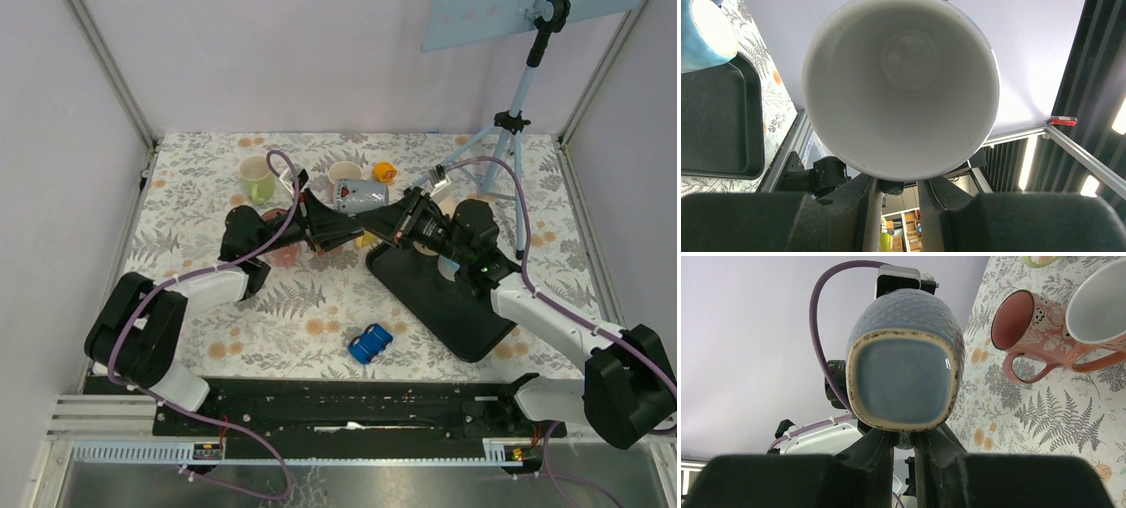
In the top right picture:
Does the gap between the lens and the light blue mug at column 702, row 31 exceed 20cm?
yes
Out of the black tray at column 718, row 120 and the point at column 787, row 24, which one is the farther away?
point at column 787, row 24
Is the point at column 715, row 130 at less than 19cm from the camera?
no
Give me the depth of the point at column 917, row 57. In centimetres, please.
11.7
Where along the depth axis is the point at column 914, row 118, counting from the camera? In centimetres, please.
11.5
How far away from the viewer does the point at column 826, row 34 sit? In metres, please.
0.078
